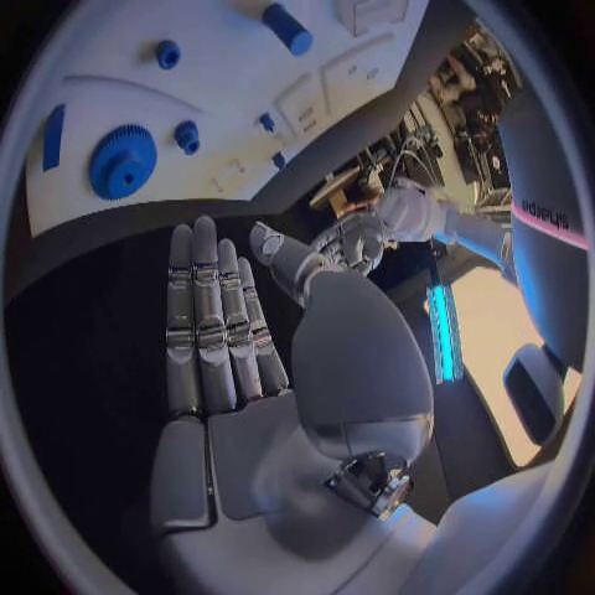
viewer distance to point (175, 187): 16 centimetres
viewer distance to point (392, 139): 56 centimetres
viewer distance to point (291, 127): 20 centimetres
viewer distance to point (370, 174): 123 centimetres
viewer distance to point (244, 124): 16 centimetres
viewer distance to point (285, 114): 17 centimetres
